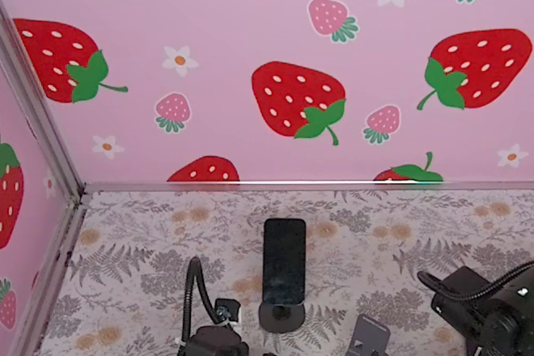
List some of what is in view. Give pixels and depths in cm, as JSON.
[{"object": "back phone on stand", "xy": [284, 240], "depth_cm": 99.1}, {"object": "back black round stand", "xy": [274, 316], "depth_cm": 103.3}]
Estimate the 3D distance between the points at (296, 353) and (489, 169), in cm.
58.5
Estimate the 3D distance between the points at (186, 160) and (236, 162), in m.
0.102
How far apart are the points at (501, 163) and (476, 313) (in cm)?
68.2
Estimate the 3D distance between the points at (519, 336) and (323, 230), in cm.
62.9
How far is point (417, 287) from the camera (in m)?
1.075
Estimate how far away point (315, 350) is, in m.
0.993
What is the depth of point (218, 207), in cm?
120.5
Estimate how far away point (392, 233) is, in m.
1.160
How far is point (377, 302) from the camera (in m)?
1.060
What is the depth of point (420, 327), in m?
1.028
